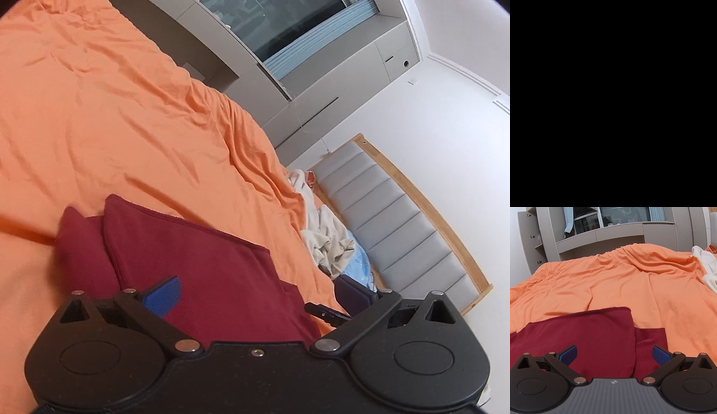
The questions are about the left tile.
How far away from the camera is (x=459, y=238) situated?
101.4cm

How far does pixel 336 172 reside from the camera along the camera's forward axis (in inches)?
64.46

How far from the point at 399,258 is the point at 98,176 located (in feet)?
4.523

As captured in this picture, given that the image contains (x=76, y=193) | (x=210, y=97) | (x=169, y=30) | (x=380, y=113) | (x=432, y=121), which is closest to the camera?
(x=76, y=193)

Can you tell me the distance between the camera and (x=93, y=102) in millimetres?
365

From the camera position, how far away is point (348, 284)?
0.408ft

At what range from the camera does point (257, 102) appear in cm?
175.1

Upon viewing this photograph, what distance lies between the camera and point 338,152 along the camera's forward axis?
1700 millimetres

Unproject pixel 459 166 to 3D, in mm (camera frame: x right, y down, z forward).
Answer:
(1476, -399, 1257)

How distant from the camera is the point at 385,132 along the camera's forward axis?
5.807 feet

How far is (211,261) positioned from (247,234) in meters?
0.230

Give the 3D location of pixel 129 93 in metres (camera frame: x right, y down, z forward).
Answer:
(-0.347, -0.339, 0.505)

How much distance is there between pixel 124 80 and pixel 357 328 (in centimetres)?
75.2

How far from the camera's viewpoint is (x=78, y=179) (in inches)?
10.34

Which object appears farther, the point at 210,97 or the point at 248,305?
the point at 210,97

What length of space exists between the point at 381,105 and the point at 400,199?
3.860ft

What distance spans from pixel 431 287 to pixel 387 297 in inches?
51.35

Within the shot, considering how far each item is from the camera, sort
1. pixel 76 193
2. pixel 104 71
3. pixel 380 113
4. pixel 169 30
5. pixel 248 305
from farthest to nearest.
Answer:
pixel 380 113
pixel 169 30
pixel 104 71
pixel 248 305
pixel 76 193

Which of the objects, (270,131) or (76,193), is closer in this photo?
(76,193)

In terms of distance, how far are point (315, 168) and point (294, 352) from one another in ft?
5.913

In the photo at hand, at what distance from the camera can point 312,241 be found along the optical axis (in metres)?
0.891

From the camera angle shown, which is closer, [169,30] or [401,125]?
[169,30]

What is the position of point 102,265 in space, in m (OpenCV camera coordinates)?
(-0.158, 0.046, 0.200)
